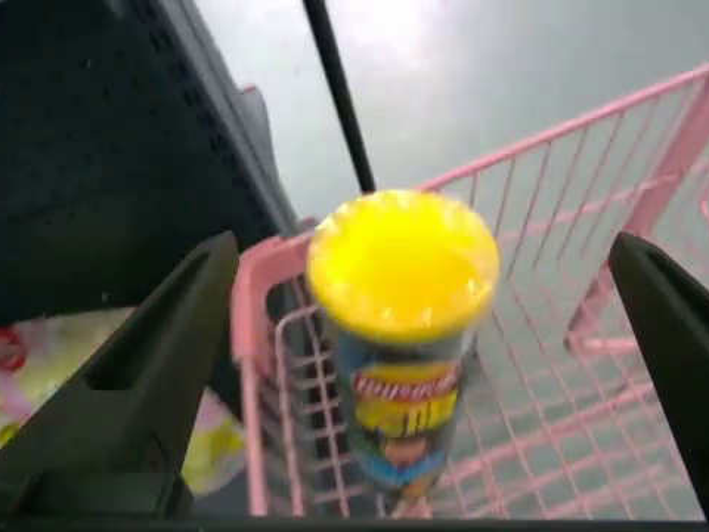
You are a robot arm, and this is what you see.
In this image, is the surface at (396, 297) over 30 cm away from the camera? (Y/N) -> N
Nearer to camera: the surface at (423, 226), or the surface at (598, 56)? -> the surface at (423, 226)
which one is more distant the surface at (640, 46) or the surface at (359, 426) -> The surface at (640, 46) is farther.
